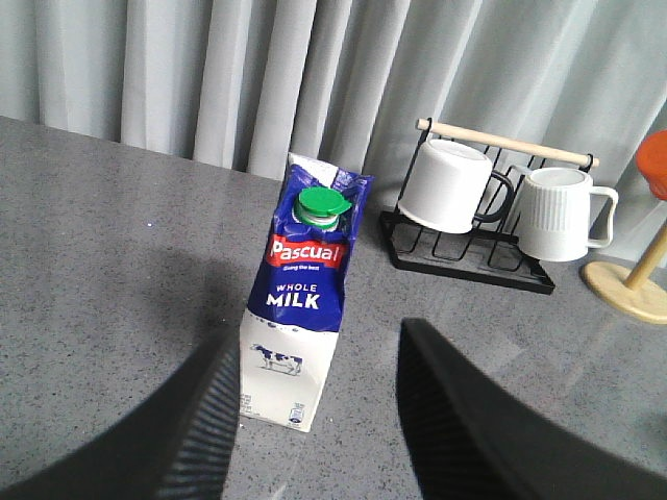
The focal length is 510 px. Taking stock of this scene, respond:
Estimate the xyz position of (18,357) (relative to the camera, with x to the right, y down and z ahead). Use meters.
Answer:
(-0.243, 0.101, 0.396)

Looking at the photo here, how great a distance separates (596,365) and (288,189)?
44.4 centimetres

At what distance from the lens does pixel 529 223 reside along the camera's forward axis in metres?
0.633

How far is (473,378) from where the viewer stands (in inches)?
3.47

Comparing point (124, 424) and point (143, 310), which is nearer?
point (124, 424)

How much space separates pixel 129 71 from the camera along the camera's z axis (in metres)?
0.684

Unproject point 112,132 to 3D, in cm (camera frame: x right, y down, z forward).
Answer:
(-32.3, -13.7, 74.8)

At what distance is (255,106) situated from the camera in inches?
29.09

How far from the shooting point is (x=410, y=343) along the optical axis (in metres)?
0.105

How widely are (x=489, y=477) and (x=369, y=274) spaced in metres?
0.547

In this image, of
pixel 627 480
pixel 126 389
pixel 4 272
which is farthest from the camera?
pixel 4 272

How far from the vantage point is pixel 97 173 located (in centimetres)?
65.1

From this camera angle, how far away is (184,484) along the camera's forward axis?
0.244ft

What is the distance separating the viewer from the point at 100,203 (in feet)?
1.959

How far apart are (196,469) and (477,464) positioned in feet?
0.140

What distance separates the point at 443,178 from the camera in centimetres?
57.3

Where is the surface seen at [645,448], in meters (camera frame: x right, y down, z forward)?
(0.292, 0.208, 0.482)

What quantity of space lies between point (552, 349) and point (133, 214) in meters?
0.504

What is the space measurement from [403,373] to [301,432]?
322 mm

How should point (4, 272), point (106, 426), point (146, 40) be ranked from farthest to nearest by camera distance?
point (146, 40) → point (4, 272) → point (106, 426)

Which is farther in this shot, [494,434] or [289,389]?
[289,389]

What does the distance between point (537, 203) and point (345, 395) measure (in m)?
0.337

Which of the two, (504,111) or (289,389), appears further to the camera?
(504,111)
